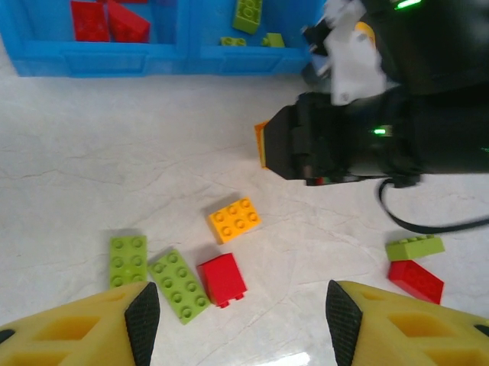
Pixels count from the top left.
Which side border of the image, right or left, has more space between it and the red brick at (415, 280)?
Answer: left
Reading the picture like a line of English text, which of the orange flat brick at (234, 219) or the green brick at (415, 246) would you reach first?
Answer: the orange flat brick
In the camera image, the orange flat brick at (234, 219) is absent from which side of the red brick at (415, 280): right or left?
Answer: right
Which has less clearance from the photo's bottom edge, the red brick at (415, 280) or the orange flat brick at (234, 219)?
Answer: the red brick
